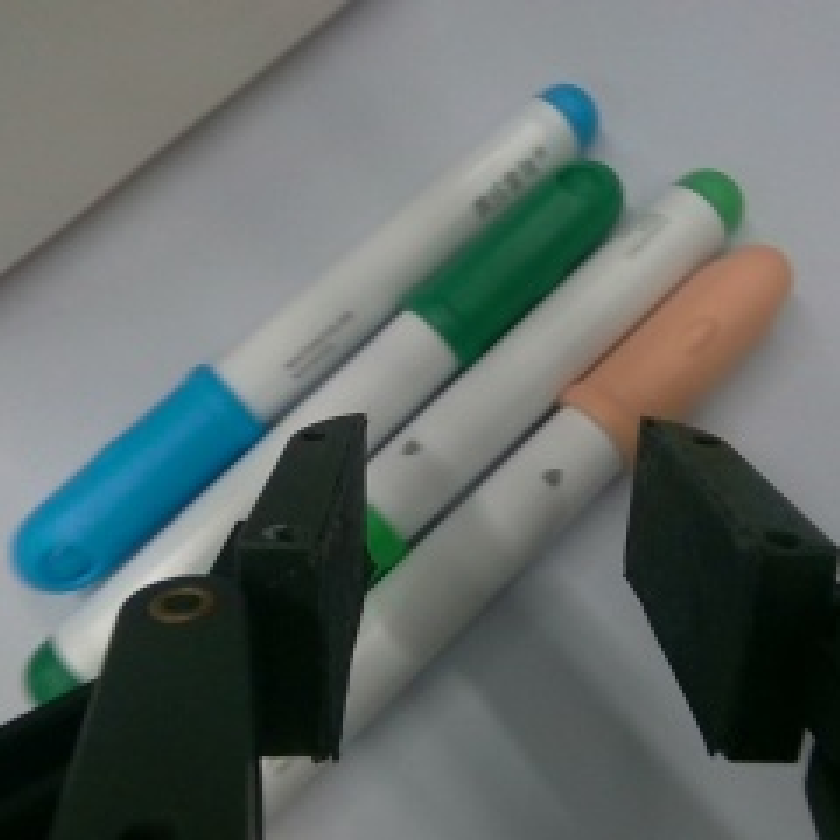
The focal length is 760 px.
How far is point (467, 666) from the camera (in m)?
0.13
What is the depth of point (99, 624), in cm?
12.2
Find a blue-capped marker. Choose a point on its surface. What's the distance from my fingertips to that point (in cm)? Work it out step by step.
Where the fingertips would meet: pixel (487, 465), depth ≈ 11.2 cm
Blue-capped marker: pixel (152, 470), depth ≈ 12.9 cm
Ahead = object depth - fingertip depth = 12.9 - 11.2 = 1.7 cm
Right of the fingertips ≈ -5.6 cm
Down from the fingertips ≈ 0.2 cm
Straight-line distance = sqrt(ahead^2 + right^2 + down^2) = sqrt(1.7^2 + (-5.6)^2 + 0.2^2) = 5.9 cm
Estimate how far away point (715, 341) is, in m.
0.13
